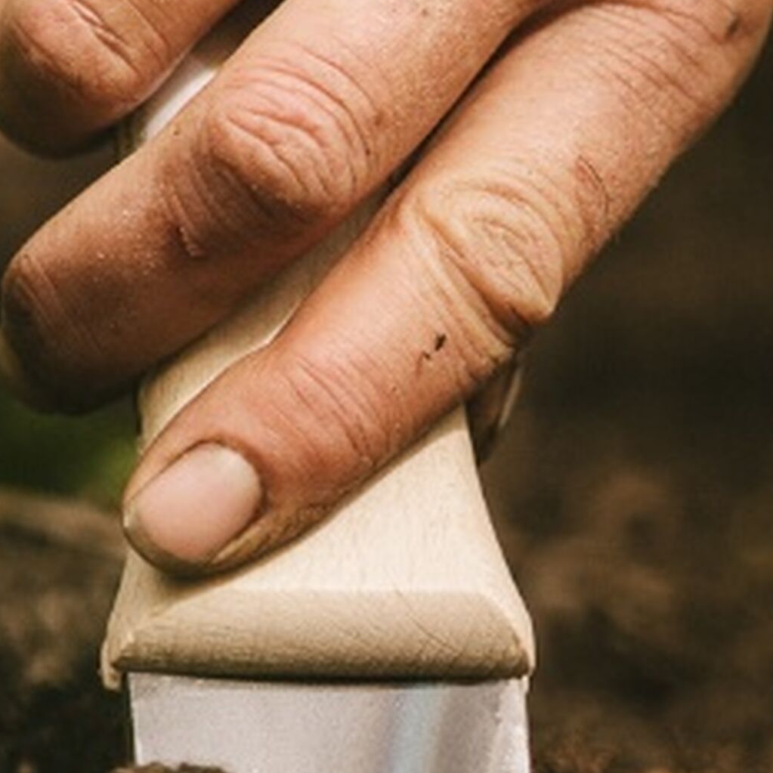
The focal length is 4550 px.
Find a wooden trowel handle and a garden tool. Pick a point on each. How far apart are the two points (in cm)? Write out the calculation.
Wooden trowel handle: pixel (341, 573), depth: about 55.1 cm
Garden tool: pixel (350, 678), depth: about 55.0 cm
Offset in the image plane: about 1.3 cm
Depth offset = 55.1 - 55.0 = 0.1 cm
Total distance = sqrt(offset in the image plane^2 + depth offset^2) = sqrt(1.3^2 + 0.1^2) = 1.3 cm
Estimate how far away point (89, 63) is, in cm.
58.2
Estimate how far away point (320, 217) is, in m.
0.568
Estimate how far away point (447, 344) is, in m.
0.563
